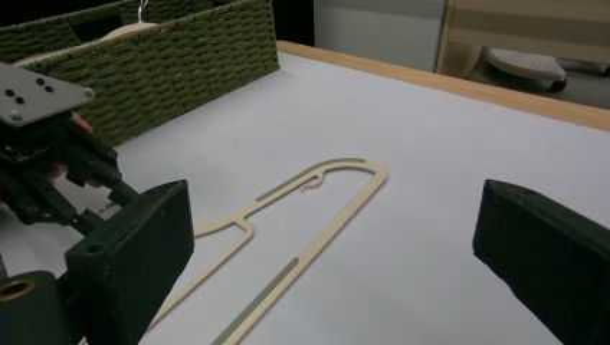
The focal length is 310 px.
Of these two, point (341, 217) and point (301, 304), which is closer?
point (301, 304)

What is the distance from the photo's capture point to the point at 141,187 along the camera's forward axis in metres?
0.335

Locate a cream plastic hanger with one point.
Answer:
[337, 223]

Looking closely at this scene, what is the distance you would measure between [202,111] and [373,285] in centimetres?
34.9

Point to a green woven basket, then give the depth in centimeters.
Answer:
(179, 65), 42.1 centimeters

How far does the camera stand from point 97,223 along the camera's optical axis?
24.7 centimetres

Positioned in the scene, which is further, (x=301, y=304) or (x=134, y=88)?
(x=134, y=88)

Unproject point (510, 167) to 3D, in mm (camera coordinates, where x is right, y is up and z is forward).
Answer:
(200, 5, 303)

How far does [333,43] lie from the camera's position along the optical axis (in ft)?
5.505

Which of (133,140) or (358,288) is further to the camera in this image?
(133,140)

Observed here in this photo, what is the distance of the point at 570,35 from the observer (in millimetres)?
1090

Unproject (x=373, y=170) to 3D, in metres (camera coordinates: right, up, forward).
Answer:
(0.069, 0.002, 0.315)

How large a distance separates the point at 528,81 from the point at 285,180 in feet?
5.990

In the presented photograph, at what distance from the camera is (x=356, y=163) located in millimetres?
326

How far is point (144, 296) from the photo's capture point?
0.224ft

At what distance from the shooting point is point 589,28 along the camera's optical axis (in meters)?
1.050

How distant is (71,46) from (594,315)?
69.7cm

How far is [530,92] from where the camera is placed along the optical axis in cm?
153.2

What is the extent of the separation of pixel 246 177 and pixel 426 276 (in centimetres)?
19.6
